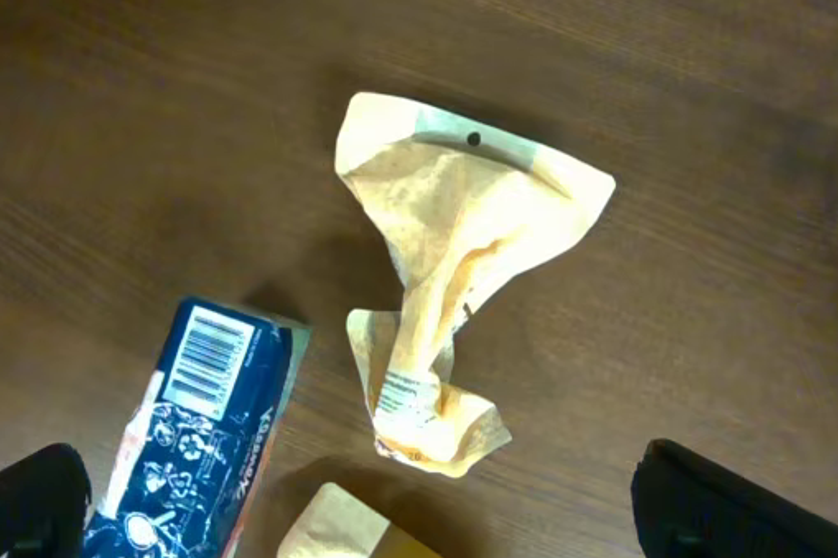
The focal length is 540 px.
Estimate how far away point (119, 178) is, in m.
0.335
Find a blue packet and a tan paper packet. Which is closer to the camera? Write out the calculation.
Blue packet: pixel (165, 527), depth ≈ 24.0 cm
Tan paper packet: pixel (479, 201), depth ≈ 26.9 cm
Depths: 24.0 < 26.9
Answer: blue packet
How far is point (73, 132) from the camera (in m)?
0.341
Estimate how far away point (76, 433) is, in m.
0.319
